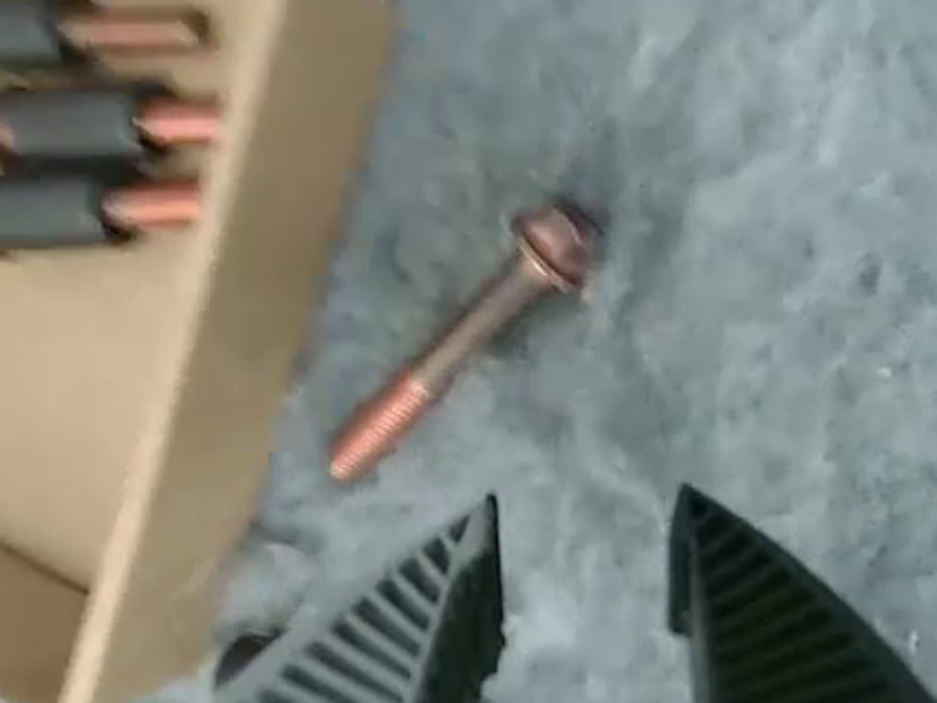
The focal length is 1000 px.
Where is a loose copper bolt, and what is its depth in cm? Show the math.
Pixel: (466, 344)
Edge pixels: (359, 477), (582, 213)
Apparent span = sqrt((582 - 359)^2 + (477 - 213)^2) = 346 px
True span: about 7.0 cm
Distance = focal length * true span / apparent span = 1000 * 7.0 / 346 = 20.2 cm
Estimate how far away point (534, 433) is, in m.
0.193
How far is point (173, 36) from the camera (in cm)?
19.8
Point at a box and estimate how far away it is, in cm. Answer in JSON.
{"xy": [126, 406], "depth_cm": 22.0}
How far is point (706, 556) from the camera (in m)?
0.113
